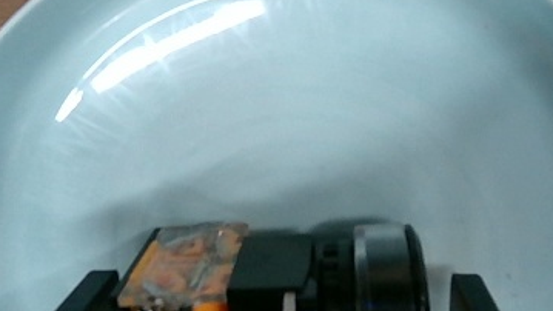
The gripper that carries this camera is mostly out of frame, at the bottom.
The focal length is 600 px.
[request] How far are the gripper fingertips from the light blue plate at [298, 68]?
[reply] 2.7 in
